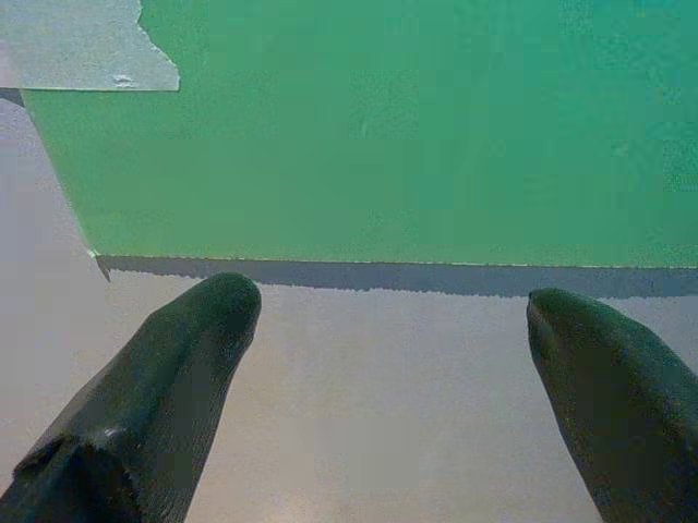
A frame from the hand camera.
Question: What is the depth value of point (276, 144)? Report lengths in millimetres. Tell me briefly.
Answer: In camera coordinates, point (276, 144) has a depth of 184 millimetres.

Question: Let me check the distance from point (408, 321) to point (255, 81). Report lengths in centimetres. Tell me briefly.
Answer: A straight line from point (408, 321) to point (255, 81) would be 16.2 centimetres long.

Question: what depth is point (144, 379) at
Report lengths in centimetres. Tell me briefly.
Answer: Looking through the camera, point (144, 379) is about 6.4 centimetres away.

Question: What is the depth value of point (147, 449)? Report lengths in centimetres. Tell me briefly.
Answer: From the viewpoint of this photo, point (147, 449) is 6.1 centimetres away.

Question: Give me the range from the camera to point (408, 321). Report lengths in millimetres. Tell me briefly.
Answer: The z-distance from the camera to point (408, 321) is 269 millimetres.

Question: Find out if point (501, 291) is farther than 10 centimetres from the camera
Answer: yes

